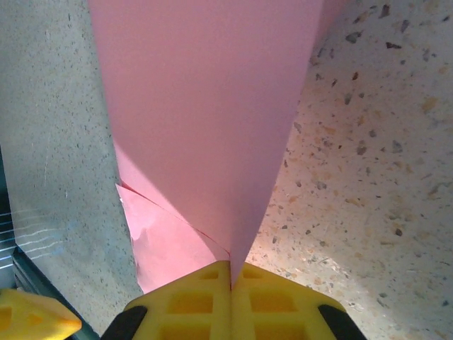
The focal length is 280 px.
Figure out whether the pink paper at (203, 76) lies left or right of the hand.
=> Left
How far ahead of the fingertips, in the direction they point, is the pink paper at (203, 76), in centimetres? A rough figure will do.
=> 6 cm
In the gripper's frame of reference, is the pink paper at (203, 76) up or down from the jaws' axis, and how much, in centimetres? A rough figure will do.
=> 6 cm up
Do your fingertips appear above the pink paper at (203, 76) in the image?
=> No
